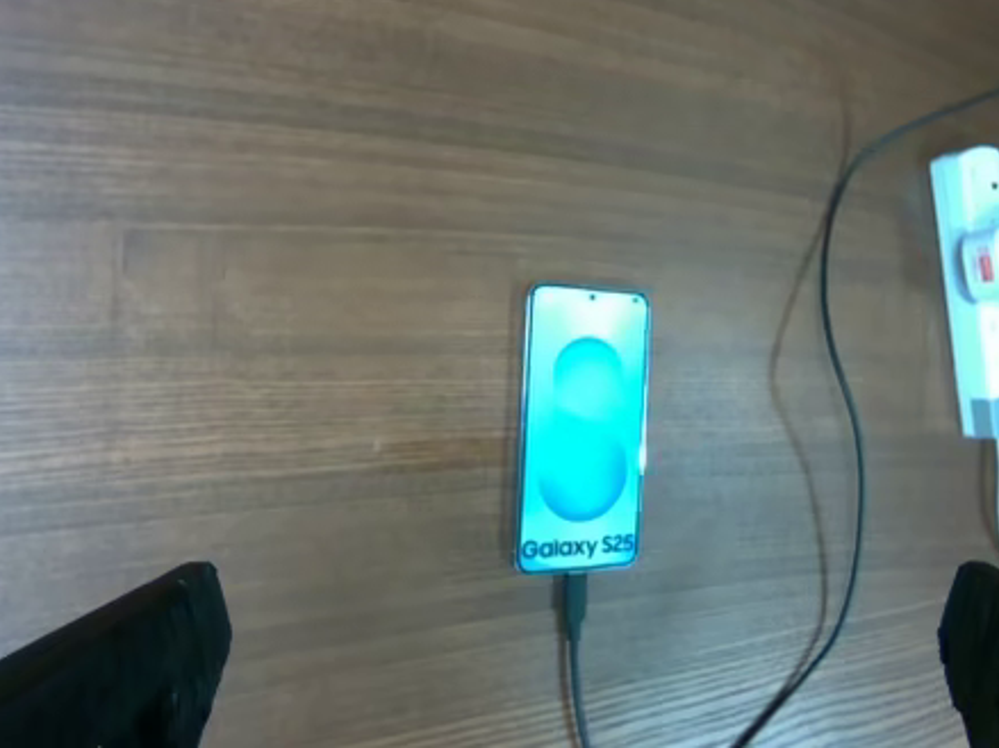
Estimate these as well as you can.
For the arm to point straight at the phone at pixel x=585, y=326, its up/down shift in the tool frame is 0.09 m down.
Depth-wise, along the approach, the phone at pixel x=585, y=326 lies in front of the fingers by 0.28 m.
